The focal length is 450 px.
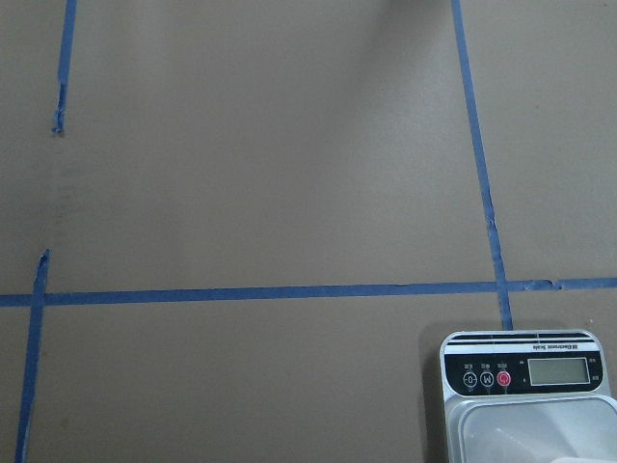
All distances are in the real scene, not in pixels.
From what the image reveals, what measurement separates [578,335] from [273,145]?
32.1cm

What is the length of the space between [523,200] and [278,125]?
0.249m

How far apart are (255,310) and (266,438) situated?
0.102 metres

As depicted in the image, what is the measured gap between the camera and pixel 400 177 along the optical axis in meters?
0.430

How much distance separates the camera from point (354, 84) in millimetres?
450

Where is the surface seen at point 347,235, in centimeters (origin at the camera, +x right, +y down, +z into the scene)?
(3.5, 0.2, 40.9)

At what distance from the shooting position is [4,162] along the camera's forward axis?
389 millimetres

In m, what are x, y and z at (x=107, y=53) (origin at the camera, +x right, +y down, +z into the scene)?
(-0.192, -0.172, 0.427)

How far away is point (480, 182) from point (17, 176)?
42.3cm

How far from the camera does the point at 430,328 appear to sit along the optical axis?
0.396 meters

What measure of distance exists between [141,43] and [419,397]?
1.365 ft

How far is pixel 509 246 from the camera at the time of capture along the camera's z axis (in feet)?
1.394

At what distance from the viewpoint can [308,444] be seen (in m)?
0.360

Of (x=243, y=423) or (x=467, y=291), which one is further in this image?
(x=467, y=291)

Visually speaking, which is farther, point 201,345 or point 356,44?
point 356,44

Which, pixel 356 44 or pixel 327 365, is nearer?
pixel 327 365

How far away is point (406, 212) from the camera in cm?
42.2

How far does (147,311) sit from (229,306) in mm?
67

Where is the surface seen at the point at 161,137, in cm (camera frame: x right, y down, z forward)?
(-13.5, -8.9, 41.2)

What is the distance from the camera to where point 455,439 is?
34.9 cm

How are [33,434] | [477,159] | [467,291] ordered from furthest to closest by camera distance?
1. [477,159]
2. [467,291]
3. [33,434]

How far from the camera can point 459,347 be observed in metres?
0.375

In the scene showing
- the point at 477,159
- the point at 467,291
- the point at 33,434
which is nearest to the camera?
the point at 33,434
